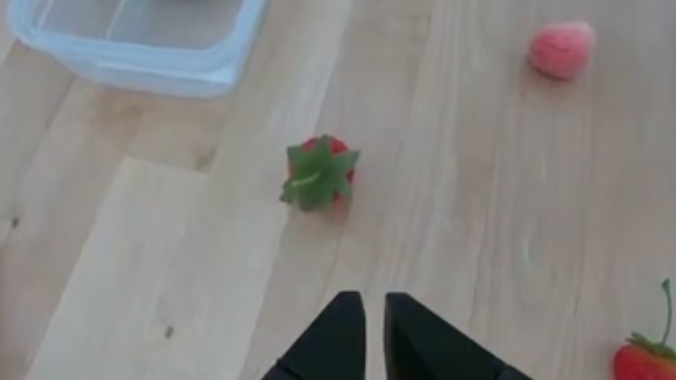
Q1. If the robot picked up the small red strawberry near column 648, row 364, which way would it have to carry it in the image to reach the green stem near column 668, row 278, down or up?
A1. up

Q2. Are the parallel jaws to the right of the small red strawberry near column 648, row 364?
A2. nope

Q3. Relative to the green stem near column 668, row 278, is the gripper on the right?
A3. nope

